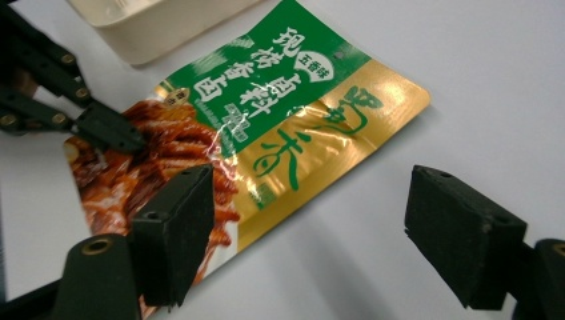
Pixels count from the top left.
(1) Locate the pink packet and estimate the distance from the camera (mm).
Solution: I can't tell, because I don't see any pink packet.
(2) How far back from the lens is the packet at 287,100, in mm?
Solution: 215 millimeters
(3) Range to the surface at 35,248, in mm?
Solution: 195 millimeters
